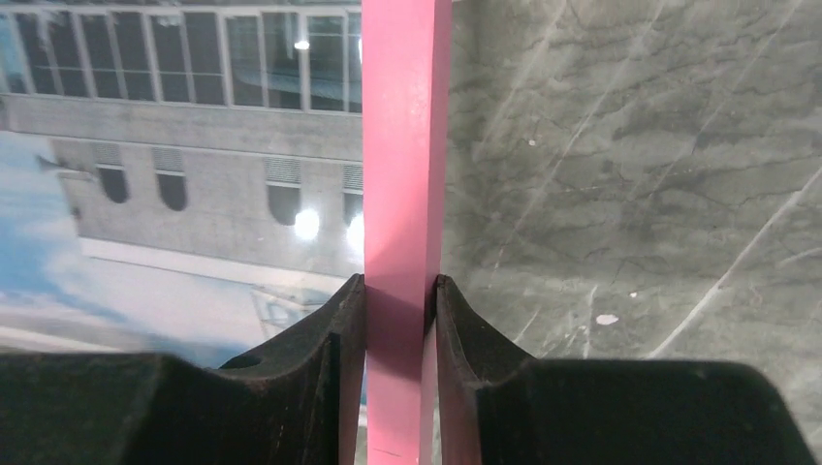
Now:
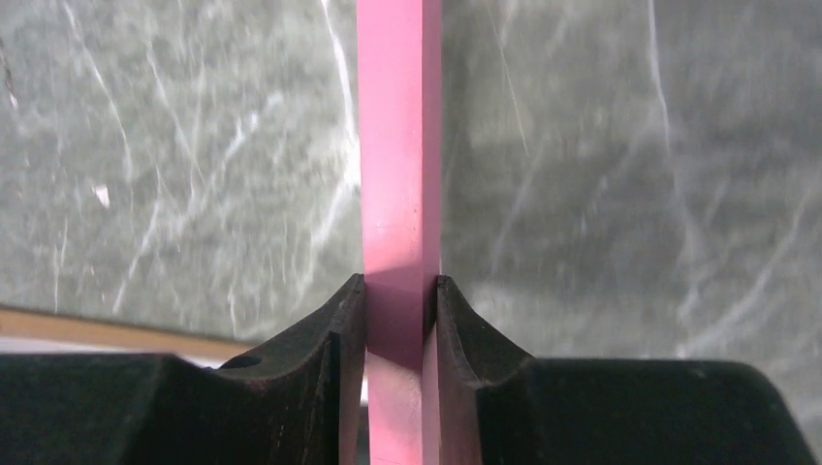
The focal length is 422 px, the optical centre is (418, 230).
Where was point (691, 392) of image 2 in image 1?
on the gripper
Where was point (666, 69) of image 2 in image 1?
out of view
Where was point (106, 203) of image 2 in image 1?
out of view
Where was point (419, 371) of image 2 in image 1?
moved
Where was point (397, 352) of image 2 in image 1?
moved
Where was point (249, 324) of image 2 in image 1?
out of view
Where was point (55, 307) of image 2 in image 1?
out of view
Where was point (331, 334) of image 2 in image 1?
on the gripper
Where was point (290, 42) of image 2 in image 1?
out of view
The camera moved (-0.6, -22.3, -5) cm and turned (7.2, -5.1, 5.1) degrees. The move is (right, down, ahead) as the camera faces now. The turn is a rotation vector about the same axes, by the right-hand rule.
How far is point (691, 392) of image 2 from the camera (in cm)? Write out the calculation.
In image 1: it moves with the camera, so can't triangulate
Depth ~ 3.2 cm
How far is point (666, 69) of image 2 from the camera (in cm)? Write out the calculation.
In image 1: out of view, so can't triangulate
Depth ~ 13.4 cm
